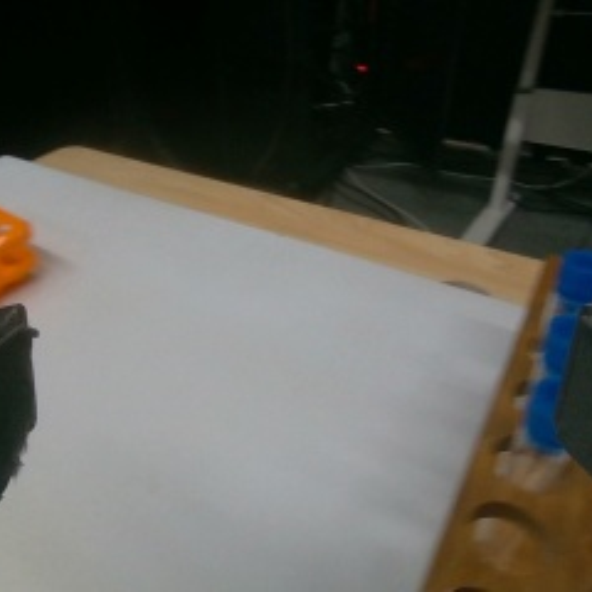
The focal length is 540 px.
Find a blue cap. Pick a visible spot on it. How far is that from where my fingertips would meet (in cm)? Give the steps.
Where the fingertips would meet: pixel (280, 326), depth ≈ 11.2 cm
Blue cap: pixel (585, 267), depth ≈ 19.0 cm
Forward = object depth - fingertip depth = 19.0 - 11.2 = 7.8 cm
Right of the fingertips ≈ 11.5 cm
Down from the fingertips ≈ -1.6 cm
Straight-line distance = √(forward² + right² + down²) = √(7.8² + 11.5² + (-1.6)²) = 14.0 cm
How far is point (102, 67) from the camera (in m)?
1.620
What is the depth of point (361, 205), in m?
1.815
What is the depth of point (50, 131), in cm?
148.5
